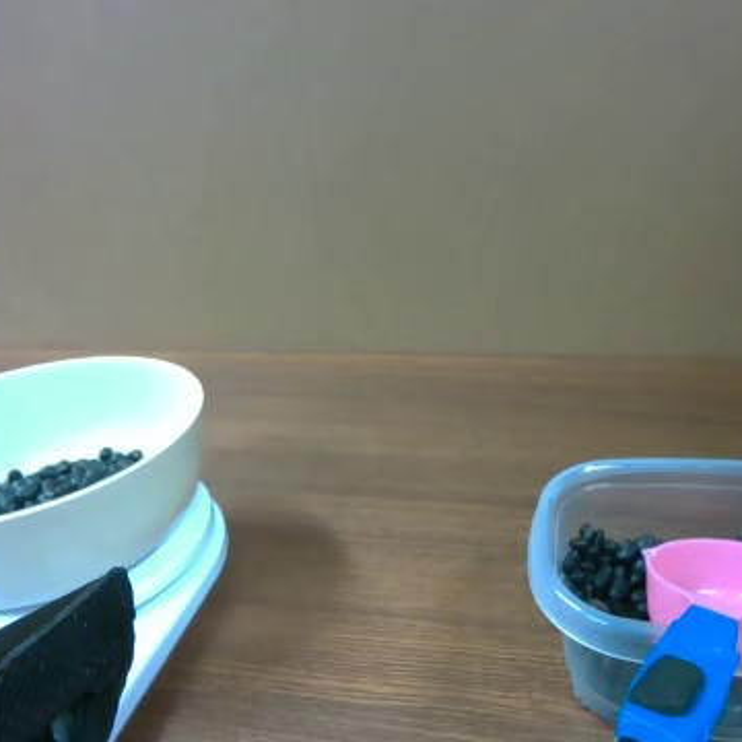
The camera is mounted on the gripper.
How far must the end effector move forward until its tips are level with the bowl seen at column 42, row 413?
0.277 metres
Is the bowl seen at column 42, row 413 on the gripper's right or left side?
left
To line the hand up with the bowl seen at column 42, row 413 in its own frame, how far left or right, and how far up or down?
left by 0.252 metres / down by 0.118 metres
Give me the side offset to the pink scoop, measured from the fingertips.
right by 0.114 metres
